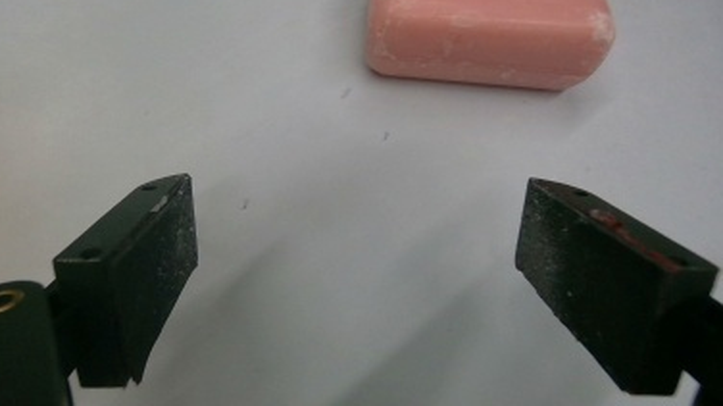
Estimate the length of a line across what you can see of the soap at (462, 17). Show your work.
Actual size ≈ 7.4 cm
Endpoints: (368, 17), (612, 17)
Apparent size = 612 - 368 = 244 px
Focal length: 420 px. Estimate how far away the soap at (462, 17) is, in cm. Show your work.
Depth = focal length × actual size / apparent size = 420 × 7.4 / 244 = 12.7 cm
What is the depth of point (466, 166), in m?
0.133
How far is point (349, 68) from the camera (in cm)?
15.3
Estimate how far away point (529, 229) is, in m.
0.086
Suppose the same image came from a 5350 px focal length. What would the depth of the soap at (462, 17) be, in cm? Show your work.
Depth = focal length × actual size / apparent size = 5350 × 7.4 / 244 = 162.3 cm
